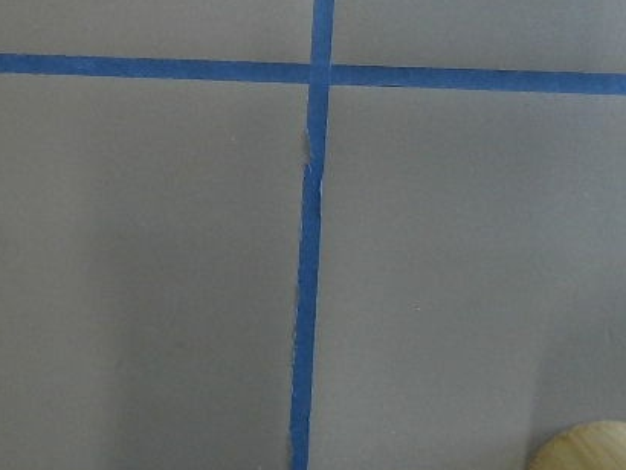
distance camera the point at (92, 182)
Report lengths in cm. -> 35.6 cm.
Range to the point at (312, 34) (cm)? -> 34.5 cm.
Roughly how far is the point at (93, 267) from the point at (312, 34) in the actual scene (cm)? -> 16.1 cm.
Could you estimate how far the point at (512, 156) is from the camera (cm)? -> 34.0 cm.
How far off is the point at (245, 414) from whoever took this picture (cm)? -> 35.6 cm.
From this vantage point, how far off is the point at (170, 185) (cm)? -> 35.4 cm.
the camera and the point at (93, 267) less than 60 cm apart? -> Yes.
what depth is the point at (620, 170) at
Report lengths in cm. -> 33.6 cm.
